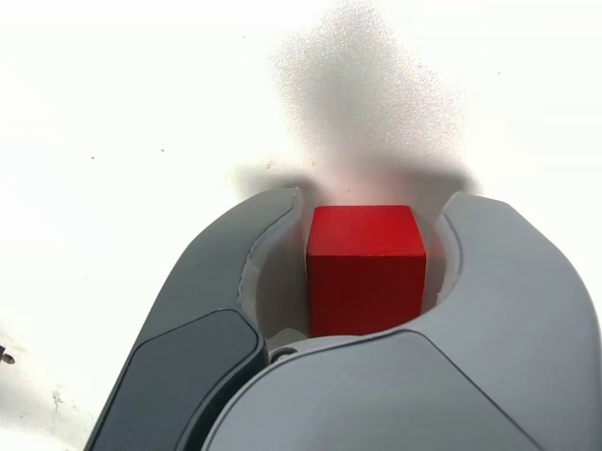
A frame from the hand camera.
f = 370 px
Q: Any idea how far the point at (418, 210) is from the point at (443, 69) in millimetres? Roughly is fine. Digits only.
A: 55
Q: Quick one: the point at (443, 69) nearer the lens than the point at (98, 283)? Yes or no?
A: Yes
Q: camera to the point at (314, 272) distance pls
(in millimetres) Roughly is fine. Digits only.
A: 121
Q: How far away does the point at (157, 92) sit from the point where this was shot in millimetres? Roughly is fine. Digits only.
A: 143
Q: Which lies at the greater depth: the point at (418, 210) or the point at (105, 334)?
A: point at (105, 334)
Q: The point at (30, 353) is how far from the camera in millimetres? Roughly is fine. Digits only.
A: 231
